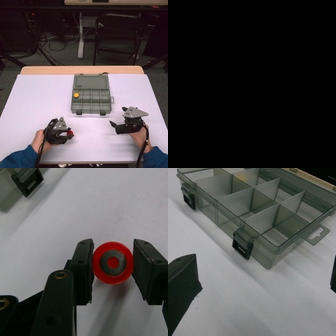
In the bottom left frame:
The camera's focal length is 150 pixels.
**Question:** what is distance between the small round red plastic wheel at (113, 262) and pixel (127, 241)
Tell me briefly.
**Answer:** About 0.046 metres.

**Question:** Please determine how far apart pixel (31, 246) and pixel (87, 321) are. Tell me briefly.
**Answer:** Straight line: 0.080 metres.

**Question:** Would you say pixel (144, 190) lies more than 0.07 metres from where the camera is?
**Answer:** Yes

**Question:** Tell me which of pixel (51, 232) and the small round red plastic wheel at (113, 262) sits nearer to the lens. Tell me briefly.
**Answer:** The small round red plastic wheel at (113, 262), I think.

